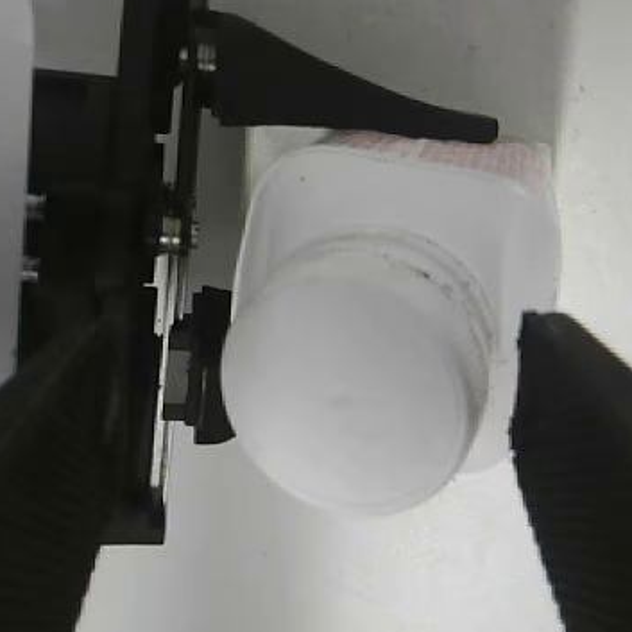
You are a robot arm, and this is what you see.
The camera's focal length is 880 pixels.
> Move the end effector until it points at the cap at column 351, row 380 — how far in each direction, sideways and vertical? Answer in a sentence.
To line the gripper up with the cap at column 351, row 380, it should move 0.004 m to the right and 0.001 m up.
